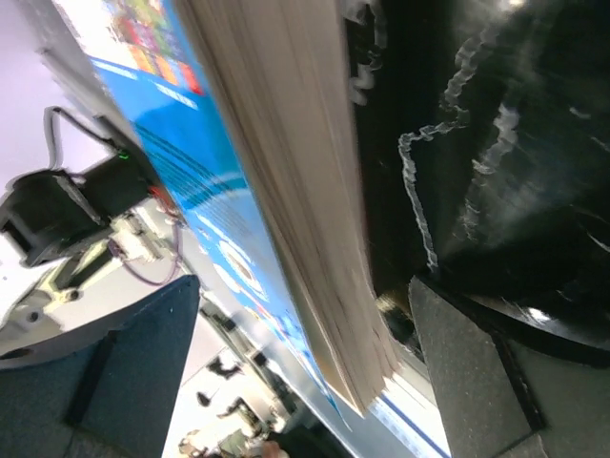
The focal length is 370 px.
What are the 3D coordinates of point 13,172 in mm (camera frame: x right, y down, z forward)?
(-499, -103, 624)

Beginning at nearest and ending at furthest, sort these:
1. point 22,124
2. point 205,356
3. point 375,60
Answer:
point 375,60 → point 22,124 → point 205,356

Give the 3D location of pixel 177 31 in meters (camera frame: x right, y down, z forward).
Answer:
(-0.024, -0.036, 0.067)

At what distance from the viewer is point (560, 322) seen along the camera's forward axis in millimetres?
107

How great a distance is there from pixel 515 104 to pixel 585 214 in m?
0.029

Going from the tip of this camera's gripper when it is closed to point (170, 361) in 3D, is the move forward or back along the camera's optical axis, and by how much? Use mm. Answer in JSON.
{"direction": "back", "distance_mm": 33}

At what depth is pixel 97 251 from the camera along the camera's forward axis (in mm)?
1373

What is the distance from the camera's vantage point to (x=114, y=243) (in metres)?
1.385

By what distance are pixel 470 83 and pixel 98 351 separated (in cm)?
10.0

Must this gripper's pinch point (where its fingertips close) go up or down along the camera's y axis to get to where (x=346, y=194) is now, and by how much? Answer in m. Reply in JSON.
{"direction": "up", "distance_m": 0.030}

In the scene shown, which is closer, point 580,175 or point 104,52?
point 580,175

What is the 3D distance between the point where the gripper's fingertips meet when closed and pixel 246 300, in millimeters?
88

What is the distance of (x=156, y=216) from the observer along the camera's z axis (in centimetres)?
68.7

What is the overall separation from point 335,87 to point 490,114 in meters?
0.039

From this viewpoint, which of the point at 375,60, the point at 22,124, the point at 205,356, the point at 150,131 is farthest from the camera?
the point at 205,356

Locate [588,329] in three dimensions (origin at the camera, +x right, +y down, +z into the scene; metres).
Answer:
(0.076, 0.026, 0.101)

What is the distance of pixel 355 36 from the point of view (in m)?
0.100

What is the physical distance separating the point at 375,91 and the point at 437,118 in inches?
0.82

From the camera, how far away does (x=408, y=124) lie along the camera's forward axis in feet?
0.343

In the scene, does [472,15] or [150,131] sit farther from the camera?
[150,131]

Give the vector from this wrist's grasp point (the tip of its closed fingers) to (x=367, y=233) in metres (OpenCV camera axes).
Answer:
(0.027, -0.019, 0.009)

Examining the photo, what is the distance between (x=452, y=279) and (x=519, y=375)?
2.43 inches

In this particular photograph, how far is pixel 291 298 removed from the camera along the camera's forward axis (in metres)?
0.116

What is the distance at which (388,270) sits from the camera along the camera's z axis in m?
0.164

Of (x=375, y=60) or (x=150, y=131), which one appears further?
(x=150, y=131)

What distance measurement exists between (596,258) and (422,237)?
0.053 meters

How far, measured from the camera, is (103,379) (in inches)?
3.11
